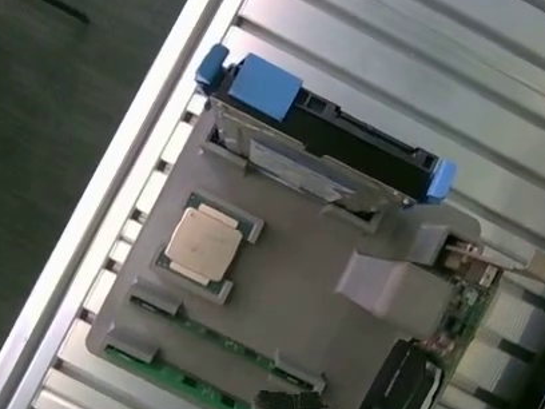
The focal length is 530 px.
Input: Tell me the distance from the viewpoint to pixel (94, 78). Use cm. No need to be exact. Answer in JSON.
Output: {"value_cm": 123}
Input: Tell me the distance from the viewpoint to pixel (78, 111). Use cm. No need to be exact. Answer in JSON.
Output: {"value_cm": 122}
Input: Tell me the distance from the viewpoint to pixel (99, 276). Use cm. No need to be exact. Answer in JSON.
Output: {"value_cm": 38}
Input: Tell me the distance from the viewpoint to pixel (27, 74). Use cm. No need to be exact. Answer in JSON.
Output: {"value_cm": 122}
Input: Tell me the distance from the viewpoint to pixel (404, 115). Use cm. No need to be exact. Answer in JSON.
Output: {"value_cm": 39}
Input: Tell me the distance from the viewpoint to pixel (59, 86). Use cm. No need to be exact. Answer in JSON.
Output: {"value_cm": 123}
